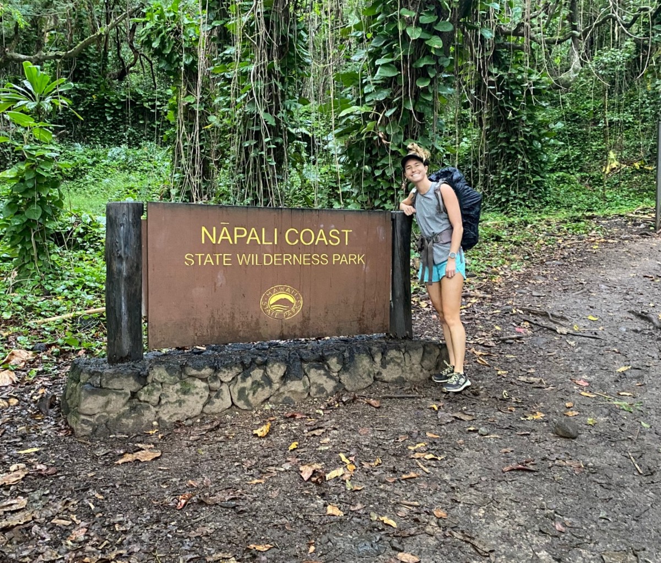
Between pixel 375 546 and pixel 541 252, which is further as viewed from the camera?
pixel 541 252

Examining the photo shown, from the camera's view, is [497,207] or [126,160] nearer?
[497,207]

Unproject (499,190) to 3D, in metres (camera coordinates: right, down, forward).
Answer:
(3.97, -2.12, 11.93)

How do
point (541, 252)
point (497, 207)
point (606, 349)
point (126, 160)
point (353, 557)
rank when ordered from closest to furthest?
point (353, 557) → point (606, 349) → point (541, 252) → point (497, 207) → point (126, 160)

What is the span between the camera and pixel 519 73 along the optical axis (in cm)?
1064

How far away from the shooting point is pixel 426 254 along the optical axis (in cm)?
356

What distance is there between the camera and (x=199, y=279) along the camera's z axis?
3.31 metres

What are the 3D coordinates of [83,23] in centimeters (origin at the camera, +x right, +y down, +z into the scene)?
(-747, -779, 1541)

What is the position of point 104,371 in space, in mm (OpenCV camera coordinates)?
(-1363, 541, 3080)

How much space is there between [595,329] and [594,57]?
7441 mm

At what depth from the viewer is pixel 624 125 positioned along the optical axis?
542 inches

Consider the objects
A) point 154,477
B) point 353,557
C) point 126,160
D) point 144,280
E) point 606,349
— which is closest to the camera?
point 353,557

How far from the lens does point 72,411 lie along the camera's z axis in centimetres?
310

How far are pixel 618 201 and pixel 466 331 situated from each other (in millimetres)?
8923

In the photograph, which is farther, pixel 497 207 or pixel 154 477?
pixel 497 207

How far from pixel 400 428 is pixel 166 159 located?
1203 cm

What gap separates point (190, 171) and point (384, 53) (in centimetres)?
218

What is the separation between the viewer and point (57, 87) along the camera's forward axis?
19.3 ft

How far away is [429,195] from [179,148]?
178 inches

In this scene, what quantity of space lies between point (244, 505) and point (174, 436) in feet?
2.74

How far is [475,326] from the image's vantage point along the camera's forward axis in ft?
16.8

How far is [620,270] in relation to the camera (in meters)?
6.91

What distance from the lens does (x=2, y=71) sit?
13.6m
